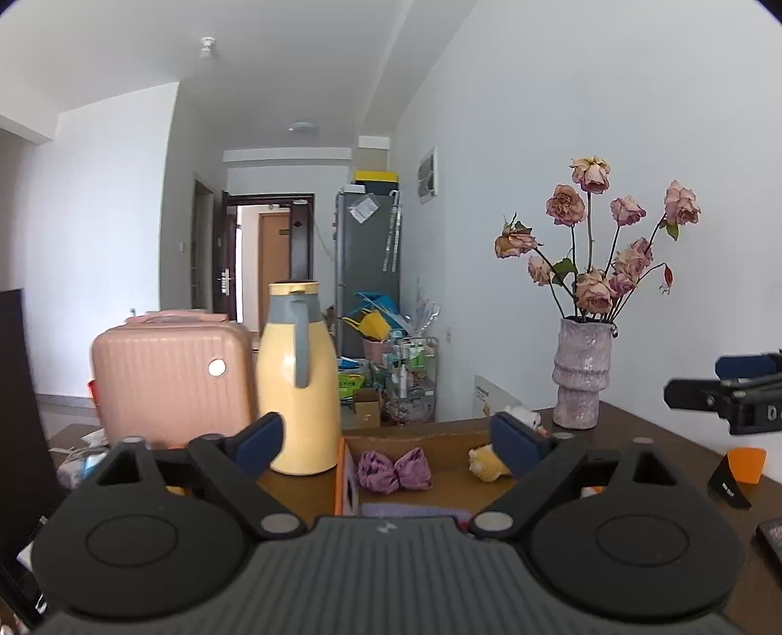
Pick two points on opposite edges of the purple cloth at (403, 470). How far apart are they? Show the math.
Actual span ≈ 11.0 cm
Edges: (356, 474), (430, 468)
Span in pixels = √((430 - 356)² + (474 - 468)²) = 74 px
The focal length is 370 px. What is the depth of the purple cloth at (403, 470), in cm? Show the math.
Distance = focal length · actual span / span in pixels = 370 · 11.0 / 74 = 55.0 cm
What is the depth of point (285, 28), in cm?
171.9
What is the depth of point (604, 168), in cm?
53.2
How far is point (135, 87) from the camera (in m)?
1.99
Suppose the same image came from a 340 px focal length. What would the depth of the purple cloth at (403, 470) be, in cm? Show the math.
Distance = focal length · actual span / span in pixels = 340 · 11.0 / 74 = 50.5 cm
